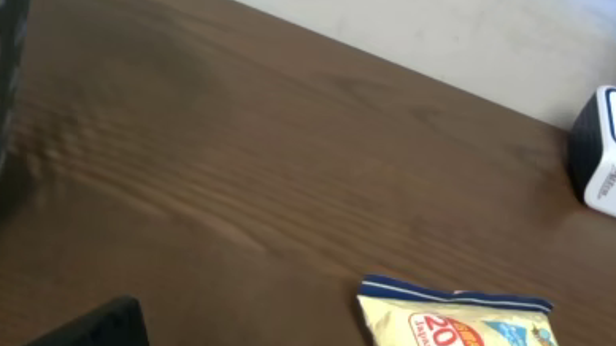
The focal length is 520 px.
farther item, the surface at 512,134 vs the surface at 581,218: The surface at 512,134.
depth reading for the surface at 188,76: 17.7 inches.
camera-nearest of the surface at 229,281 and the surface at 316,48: The surface at 229,281.
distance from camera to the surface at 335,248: 13.5 inches.
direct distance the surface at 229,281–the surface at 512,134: 15.0 inches.
